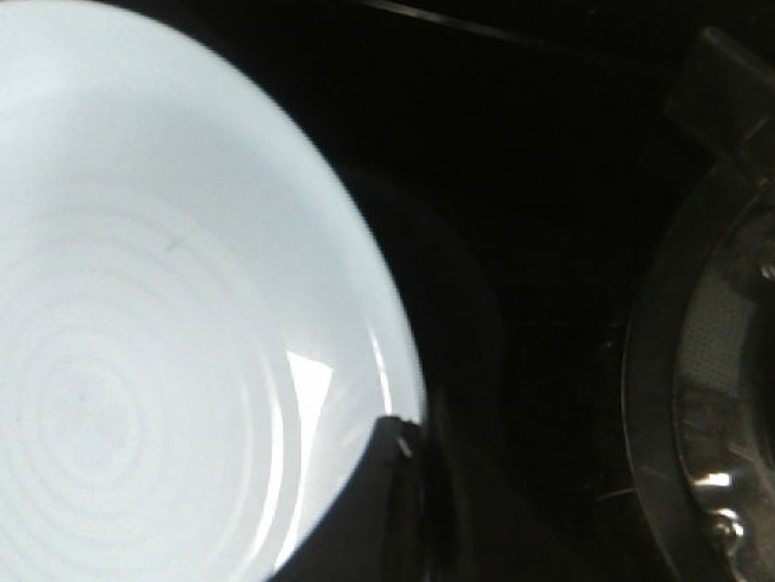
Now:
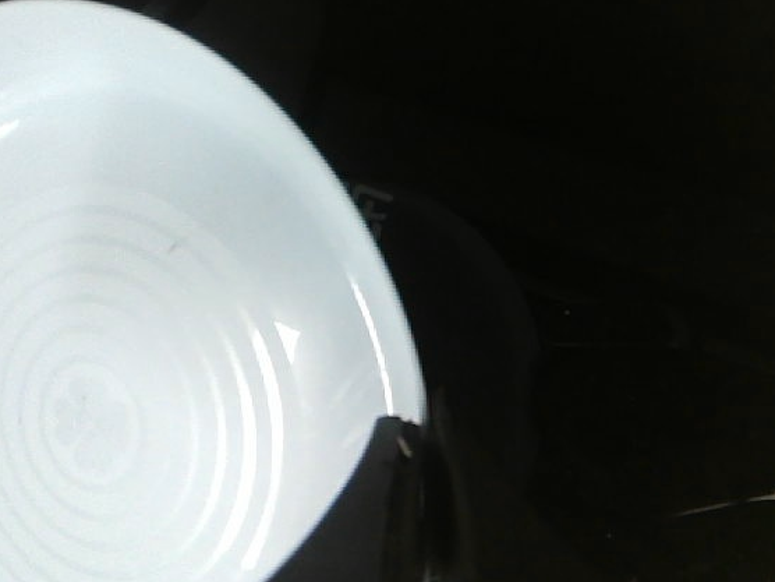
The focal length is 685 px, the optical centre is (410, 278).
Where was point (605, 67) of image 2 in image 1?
hidden
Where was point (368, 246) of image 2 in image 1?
moved
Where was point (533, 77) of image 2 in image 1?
hidden
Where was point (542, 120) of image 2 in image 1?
hidden
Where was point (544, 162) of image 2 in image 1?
hidden
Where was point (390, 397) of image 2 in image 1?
moved
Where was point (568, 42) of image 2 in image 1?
hidden
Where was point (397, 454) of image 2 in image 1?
on the gripper
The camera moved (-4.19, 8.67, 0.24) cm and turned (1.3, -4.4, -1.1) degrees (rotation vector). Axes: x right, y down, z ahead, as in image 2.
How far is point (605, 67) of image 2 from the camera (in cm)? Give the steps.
Match in image 1: hidden, so can't triangulate
Depth: about 19.5 cm
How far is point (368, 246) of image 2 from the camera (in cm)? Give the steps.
Match in image 1: it moved, so can't triangulate
Depth: about 13.0 cm
